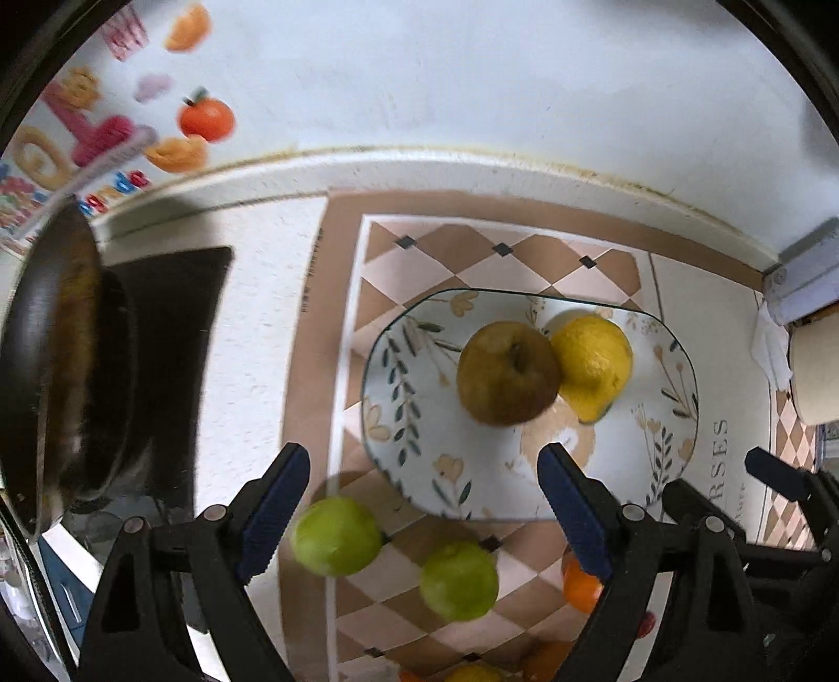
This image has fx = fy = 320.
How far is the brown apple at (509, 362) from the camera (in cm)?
18.9
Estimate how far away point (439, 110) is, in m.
0.197
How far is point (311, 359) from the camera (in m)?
0.243
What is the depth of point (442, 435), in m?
0.222
